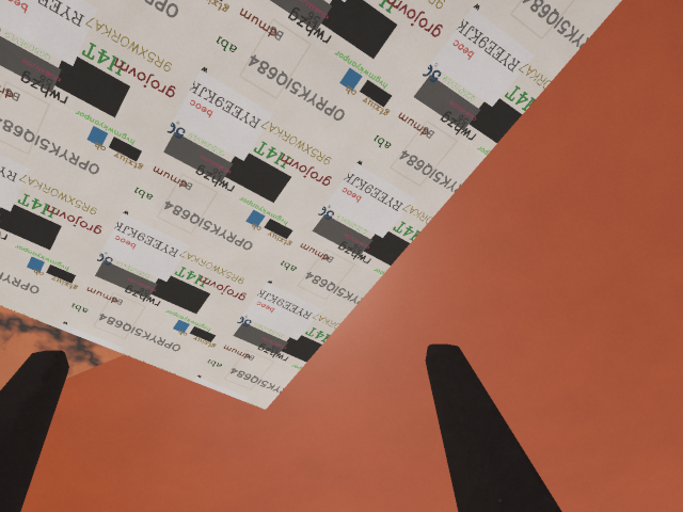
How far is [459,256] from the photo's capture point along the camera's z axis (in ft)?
0.886

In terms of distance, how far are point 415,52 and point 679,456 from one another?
31.1 cm

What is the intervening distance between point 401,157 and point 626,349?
172mm

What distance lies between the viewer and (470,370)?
0.115 metres

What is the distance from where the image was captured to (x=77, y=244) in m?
0.244

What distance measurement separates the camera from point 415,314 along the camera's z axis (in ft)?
0.942

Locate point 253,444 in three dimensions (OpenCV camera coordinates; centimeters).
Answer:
(-5.0, 10.7, 33.0)

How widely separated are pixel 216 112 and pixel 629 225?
0.617 ft

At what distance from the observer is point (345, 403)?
318mm

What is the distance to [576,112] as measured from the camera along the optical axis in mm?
236

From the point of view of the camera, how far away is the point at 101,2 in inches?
7.60

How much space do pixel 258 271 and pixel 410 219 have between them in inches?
2.80

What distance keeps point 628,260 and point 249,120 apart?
0.187 m

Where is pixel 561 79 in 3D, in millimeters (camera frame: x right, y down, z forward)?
(84, -67, 228)

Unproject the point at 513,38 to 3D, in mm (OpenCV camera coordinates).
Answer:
(62, -79, 216)

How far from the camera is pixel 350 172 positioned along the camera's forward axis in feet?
0.783

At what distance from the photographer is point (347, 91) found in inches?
8.64

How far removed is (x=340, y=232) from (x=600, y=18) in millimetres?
125
